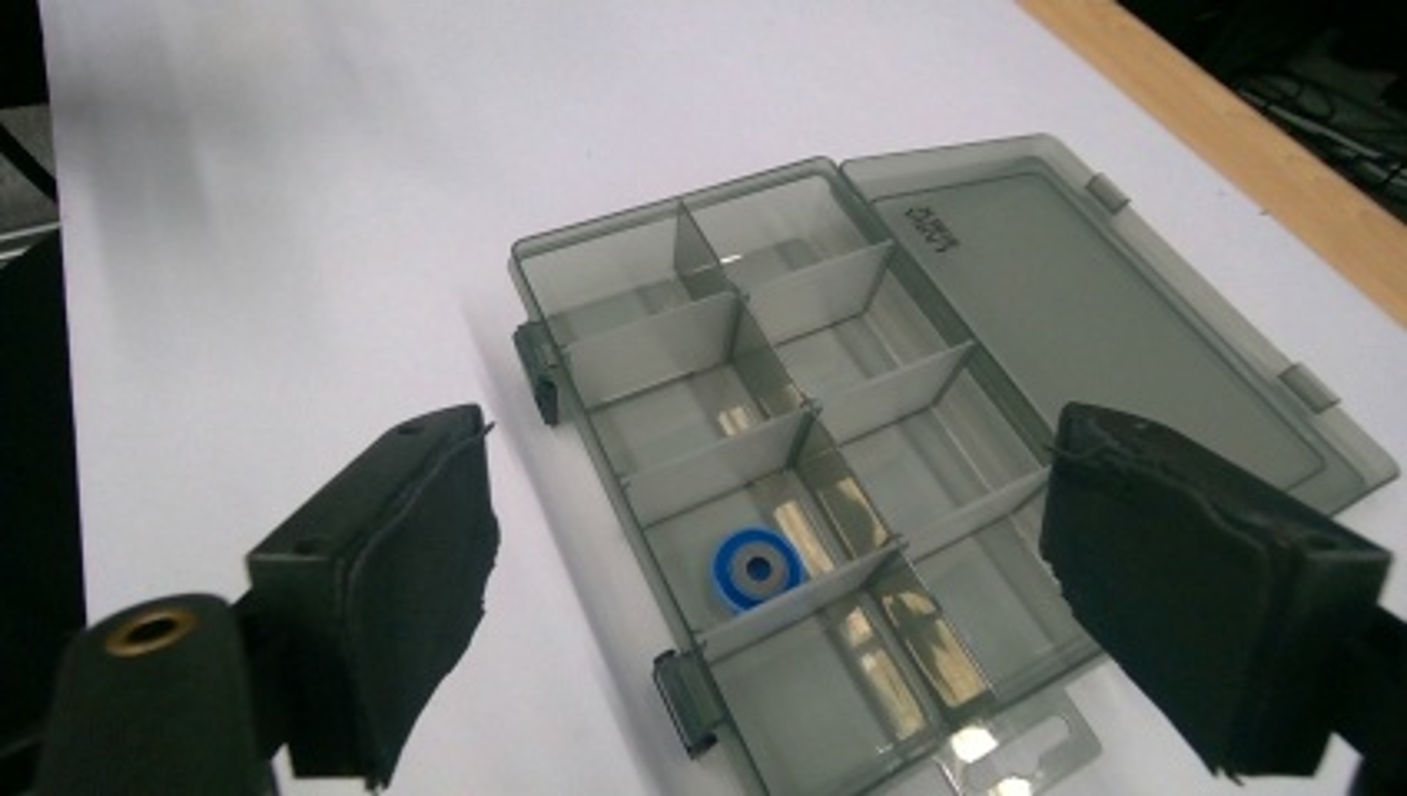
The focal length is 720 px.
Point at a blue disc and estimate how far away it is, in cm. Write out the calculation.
Position in the image: (758, 572)
Endpoints: (714, 584), (791, 545)
Apparent span = √((791 - 714)² + (584 - 545)²) = 86 px
Physical span ≈ 2.8 cm
Depth = focal length × physical span / apparent span = 720 × 2.8 / 86 = 23.4 cm
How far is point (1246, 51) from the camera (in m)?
1.463
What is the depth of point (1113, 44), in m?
0.430
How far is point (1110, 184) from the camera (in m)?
0.329
